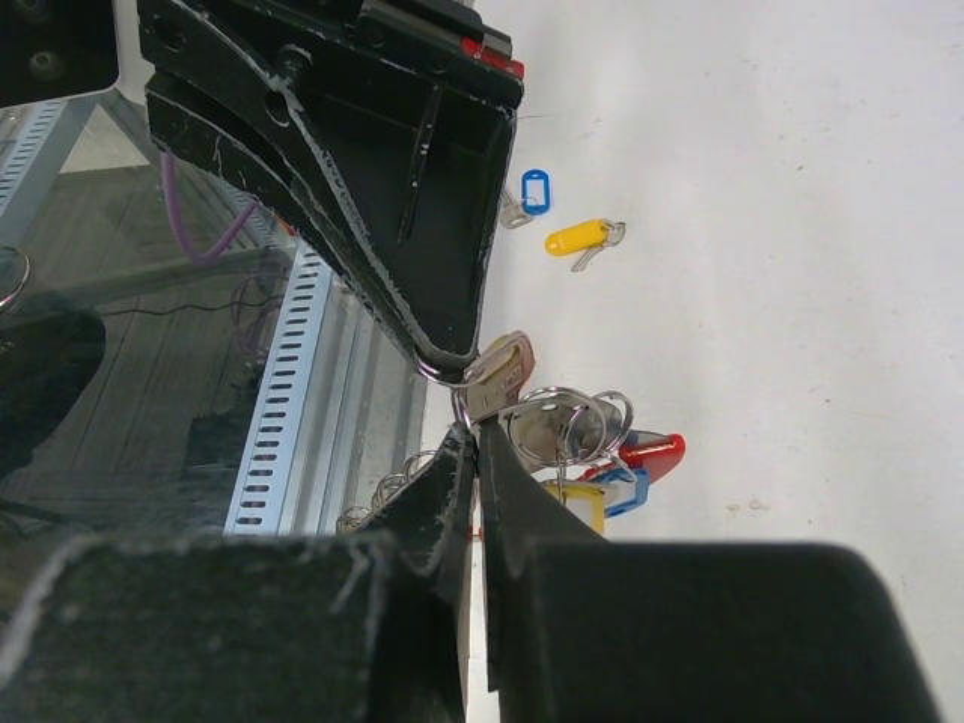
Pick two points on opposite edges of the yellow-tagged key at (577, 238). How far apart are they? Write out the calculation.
Actual size ≈ 5.0 cm
Edges: (545, 248), (610, 228)
Size in pixels = sqrt((610 - 545)^2 + (248 - 228)^2) = 68 px
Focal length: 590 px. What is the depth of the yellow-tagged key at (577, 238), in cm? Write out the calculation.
Distance from the camera = focal length * actual size / size in pixels = 590 * 5.0 / 68 = 43.4 cm
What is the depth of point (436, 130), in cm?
17.2
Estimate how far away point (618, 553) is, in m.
0.034
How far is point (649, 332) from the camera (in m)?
0.396
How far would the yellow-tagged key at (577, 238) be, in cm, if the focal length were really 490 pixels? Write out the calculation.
Distance from the camera = focal length * actual size / size in pixels = 490 * 5.0 / 68 = 36.0 cm
